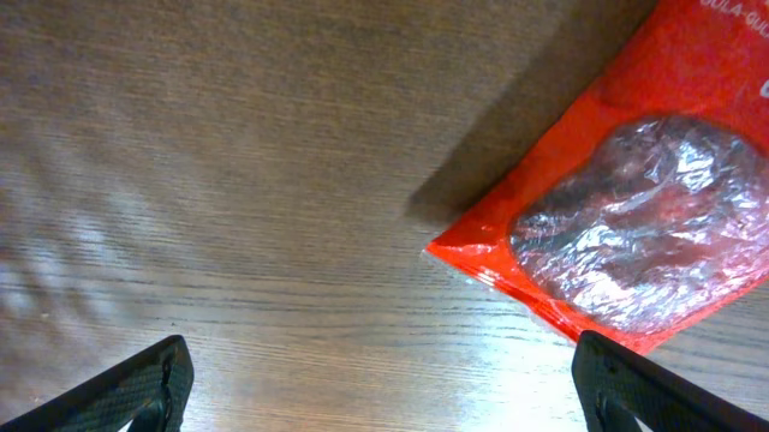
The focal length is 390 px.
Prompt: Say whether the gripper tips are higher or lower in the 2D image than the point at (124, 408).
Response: Higher

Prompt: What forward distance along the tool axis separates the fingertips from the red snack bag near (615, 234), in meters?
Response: 0.053 m

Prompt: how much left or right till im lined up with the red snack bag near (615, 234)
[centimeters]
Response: Right: 8.4 cm

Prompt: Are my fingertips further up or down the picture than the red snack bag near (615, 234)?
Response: Down

